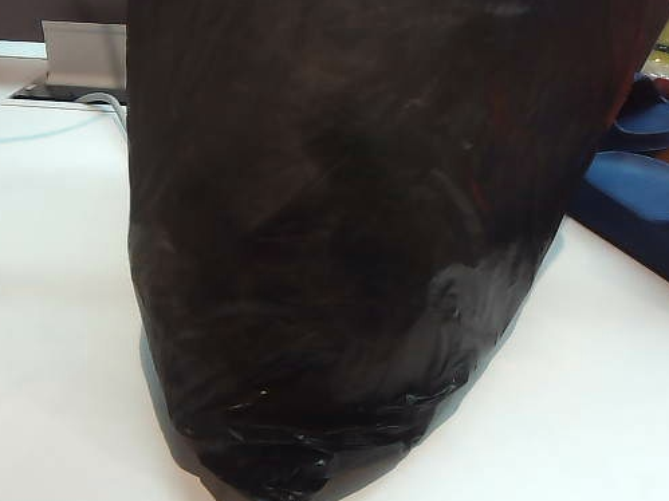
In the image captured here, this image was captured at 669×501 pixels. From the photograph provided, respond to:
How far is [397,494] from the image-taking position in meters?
0.243

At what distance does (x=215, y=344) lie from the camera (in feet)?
0.741

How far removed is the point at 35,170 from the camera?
47.8cm

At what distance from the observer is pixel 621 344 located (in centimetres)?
33.2

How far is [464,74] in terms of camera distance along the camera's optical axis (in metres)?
0.224

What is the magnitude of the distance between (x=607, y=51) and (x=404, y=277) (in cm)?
14.2

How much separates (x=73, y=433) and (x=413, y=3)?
22.0 cm

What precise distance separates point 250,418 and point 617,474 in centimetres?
15.7

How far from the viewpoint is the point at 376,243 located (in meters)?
0.223

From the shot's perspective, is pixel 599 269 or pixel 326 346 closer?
pixel 326 346

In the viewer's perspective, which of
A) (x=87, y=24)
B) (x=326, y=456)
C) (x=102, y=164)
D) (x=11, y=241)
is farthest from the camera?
(x=87, y=24)

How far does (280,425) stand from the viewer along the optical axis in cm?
22.8

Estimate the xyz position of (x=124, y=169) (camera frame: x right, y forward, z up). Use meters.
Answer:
(-0.170, 0.488, 0.065)

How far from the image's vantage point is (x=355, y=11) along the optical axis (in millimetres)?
208

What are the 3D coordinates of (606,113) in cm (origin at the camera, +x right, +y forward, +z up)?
(13.2, 30.6, 6.6)

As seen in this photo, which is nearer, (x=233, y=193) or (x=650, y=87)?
(x=233, y=193)

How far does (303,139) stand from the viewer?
215mm

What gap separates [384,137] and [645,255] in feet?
0.848

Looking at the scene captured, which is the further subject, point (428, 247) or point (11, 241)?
point (11, 241)

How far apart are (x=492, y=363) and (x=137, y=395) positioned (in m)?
0.176

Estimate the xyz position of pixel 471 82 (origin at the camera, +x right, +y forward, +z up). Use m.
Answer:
(0.049, 0.227, 0.061)

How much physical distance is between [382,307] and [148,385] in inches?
5.08

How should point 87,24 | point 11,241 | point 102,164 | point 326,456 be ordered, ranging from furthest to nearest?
1. point 87,24
2. point 102,164
3. point 11,241
4. point 326,456
